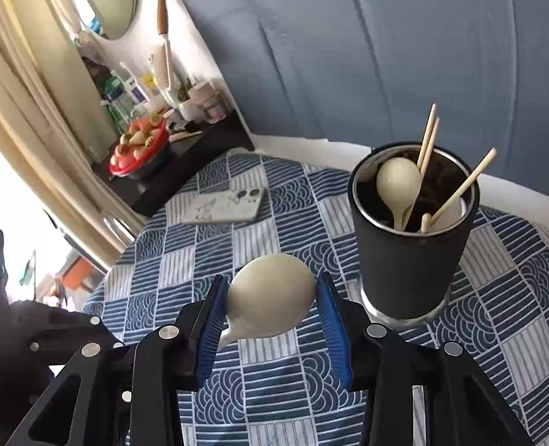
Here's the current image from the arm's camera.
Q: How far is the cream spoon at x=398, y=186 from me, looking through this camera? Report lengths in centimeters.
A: 21.0 cm
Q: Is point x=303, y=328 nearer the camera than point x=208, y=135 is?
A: yes
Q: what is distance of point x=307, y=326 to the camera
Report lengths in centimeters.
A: 29.8 cm
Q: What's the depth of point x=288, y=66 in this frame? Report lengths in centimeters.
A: 41.8 cm
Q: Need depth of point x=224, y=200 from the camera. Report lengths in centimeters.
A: 49.3 cm
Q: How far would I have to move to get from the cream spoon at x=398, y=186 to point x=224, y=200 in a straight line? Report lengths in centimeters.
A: 34.5 cm
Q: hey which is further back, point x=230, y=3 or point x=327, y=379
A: point x=230, y=3
